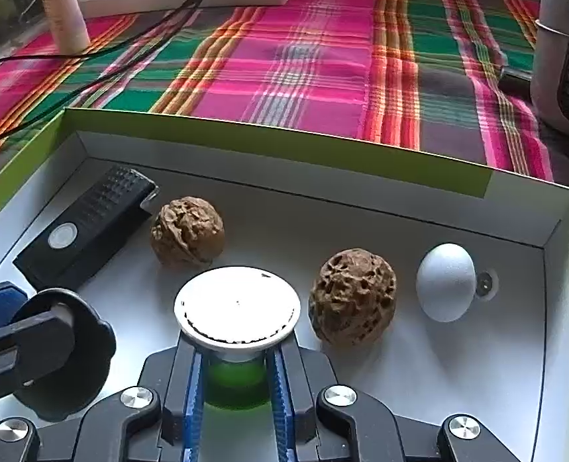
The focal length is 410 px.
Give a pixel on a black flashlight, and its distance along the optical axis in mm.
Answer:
[90,236], 142 mm

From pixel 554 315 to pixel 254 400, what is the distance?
0.110 m

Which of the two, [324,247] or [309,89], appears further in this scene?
[309,89]

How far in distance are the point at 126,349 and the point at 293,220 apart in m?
0.084

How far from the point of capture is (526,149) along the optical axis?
190 mm

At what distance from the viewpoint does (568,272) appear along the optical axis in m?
0.120

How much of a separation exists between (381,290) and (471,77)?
188 mm

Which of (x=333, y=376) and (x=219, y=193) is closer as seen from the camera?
(x=333, y=376)

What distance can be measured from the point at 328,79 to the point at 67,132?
157 millimetres

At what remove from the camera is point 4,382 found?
0.084 m

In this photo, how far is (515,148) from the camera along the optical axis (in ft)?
0.628

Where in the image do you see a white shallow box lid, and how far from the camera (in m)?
(560, 369), 0.107 m

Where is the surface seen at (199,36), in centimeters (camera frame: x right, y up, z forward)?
(-6.6, 15.8, 30.0)

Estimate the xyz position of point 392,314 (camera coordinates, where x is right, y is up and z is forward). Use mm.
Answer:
(34, -26, 123)

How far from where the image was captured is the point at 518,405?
11.2 cm

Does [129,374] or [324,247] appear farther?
[324,247]

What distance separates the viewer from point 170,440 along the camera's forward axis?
2.81 inches

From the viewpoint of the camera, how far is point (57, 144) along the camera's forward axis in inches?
7.24

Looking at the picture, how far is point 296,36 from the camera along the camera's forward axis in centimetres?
28.5
